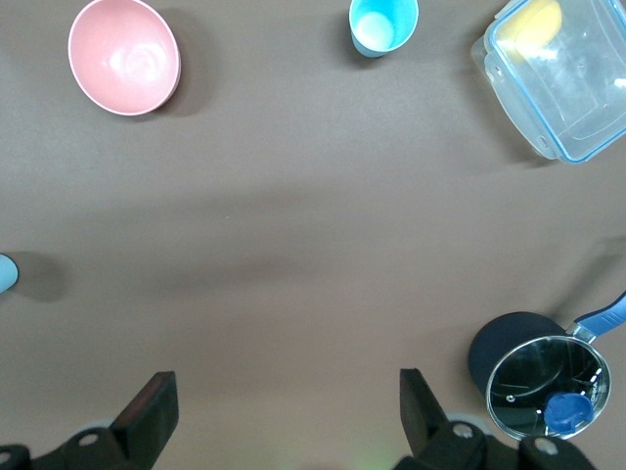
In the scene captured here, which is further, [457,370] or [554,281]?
[457,370]

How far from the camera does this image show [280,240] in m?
0.561

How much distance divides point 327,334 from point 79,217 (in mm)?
414

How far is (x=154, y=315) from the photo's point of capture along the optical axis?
1.956ft

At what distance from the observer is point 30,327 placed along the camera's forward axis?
0.605 m

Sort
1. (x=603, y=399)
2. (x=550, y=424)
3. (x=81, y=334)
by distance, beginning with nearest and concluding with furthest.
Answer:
1. (x=550, y=424)
2. (x=603, y=399)
3. (x=81, y=334)

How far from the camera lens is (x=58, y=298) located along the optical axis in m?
0.592

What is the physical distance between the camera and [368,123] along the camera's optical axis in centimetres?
51.8

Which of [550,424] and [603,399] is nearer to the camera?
[550,424]

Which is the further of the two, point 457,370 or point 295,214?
point 457,370

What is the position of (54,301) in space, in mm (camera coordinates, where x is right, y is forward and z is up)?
(-413, 593, -102)

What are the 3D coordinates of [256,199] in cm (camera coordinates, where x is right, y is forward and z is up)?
(-8.5, 54.7, 5.4)

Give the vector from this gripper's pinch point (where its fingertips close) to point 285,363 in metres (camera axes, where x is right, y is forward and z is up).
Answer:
(-0.038, 0.448, -0.146)

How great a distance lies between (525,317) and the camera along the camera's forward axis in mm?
568

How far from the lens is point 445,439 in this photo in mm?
101

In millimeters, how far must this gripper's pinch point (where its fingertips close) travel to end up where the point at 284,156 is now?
407

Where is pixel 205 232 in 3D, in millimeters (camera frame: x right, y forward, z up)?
(-162, 561, 6)

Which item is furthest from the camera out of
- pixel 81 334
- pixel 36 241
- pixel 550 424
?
pixel 81 334

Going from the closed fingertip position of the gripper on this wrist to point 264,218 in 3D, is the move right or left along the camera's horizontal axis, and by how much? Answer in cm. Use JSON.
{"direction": "left", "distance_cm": 6.3}

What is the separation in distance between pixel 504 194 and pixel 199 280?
1.534 feet

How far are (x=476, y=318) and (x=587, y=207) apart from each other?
0.740 ft

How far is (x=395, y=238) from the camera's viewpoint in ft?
1.827

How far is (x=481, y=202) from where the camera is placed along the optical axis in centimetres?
54.1

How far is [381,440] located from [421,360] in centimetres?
16.4

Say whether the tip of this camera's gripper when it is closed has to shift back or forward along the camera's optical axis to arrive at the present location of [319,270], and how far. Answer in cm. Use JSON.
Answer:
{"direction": "forward", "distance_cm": 40.8}

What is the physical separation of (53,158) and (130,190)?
117 millimetres

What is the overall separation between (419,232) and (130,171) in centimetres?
42.7
